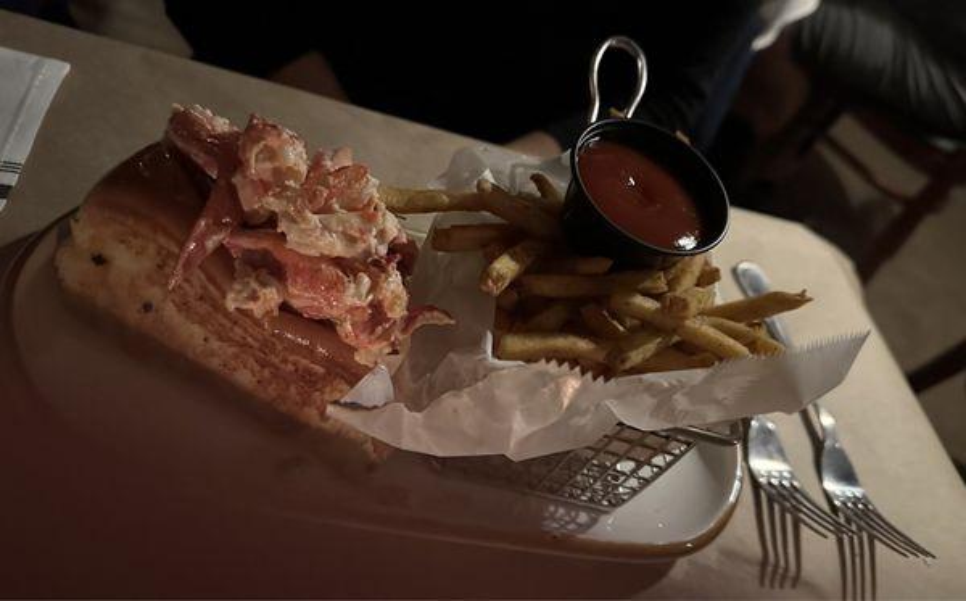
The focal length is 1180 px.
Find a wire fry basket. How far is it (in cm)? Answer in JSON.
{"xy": [593, 464], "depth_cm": 41.4}
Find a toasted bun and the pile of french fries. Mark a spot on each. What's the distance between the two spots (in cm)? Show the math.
Toasted bun: at (197, 310), depth ≈ 39.5 cm
Pile of french fries: at (593, 290), depth ≈ 41.3 cm
Gap across the image ≈ 13.5 cm
Depth gap = 41.3 - 39.5 = 1.8 cm
Straight-line distance = √(gap across the image² + depth gap²) = √(13.5² + 1.8²) = 13.6 cm
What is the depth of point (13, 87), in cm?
46.9
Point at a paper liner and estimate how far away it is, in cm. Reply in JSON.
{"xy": [553, 392], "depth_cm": 38.2}
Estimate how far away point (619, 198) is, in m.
0.42
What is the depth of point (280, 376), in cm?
40.0
